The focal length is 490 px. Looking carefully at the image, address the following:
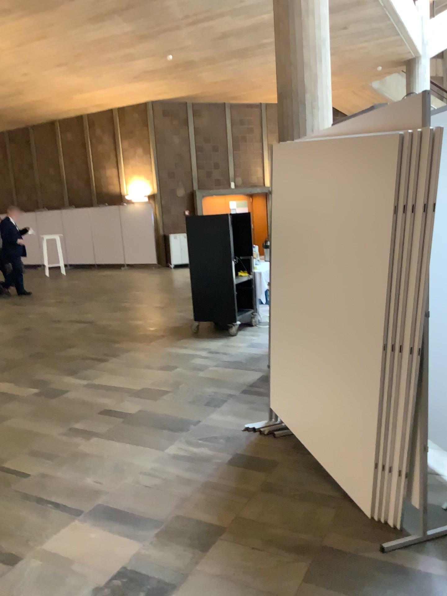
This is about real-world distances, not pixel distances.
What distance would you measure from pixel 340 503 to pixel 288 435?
0.79 m

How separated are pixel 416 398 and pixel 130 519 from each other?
154 centimetres

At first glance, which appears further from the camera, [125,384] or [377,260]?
[125,384]

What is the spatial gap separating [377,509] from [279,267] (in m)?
1.46

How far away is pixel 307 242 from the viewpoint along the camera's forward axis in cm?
273

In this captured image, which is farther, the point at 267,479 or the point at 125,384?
the point at 125,384

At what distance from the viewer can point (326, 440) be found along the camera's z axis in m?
2.75

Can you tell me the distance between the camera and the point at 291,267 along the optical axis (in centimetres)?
297

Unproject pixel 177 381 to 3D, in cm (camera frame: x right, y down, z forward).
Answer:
(-44, 79, 454)

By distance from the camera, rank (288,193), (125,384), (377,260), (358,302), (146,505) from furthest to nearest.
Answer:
1. (125,384)
2. (288,193)
3. (146,505)
4. (358,302)
5. (377,260)

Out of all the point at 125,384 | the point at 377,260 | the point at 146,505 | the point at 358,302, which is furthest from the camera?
the point at 125,384

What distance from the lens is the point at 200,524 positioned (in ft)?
8.05

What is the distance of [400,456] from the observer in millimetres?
2246

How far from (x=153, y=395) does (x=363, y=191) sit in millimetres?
2715

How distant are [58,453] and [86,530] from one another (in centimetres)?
95

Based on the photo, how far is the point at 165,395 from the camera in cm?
421

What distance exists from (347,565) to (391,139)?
179 centimetres

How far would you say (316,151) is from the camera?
2527mm

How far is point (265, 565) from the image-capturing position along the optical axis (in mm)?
2129

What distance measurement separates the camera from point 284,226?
9.73 feet

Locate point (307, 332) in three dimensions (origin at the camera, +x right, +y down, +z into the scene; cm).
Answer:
(48, 21, 285)

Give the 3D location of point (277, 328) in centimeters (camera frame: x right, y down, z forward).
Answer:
(34, 21, 322)
